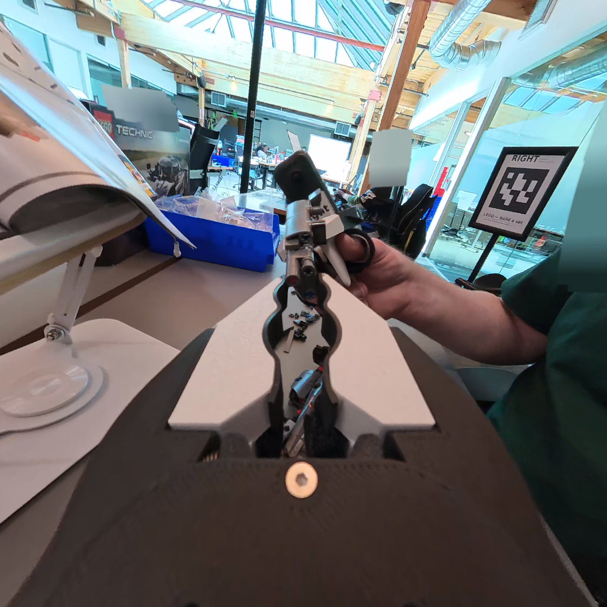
From the camera's point of view, is the surface at <253, 326> more than 17cm away? no
Estimate depth: the surface at <95, 227>. (Unit: centimetres) 19.7
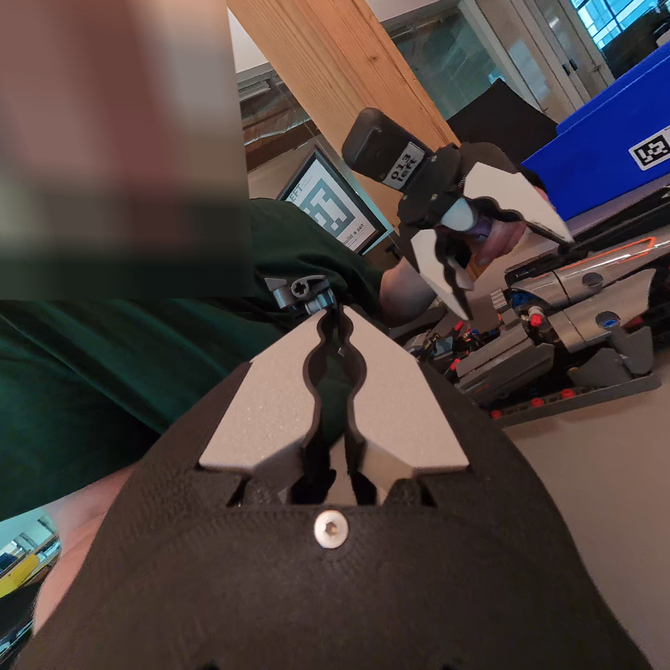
From the camera's point of view, is the surface at <521, 194> more than 9cm away? yes
Estimate depth: the surface at <36, 521>. (Unit: centimetres) 275.9
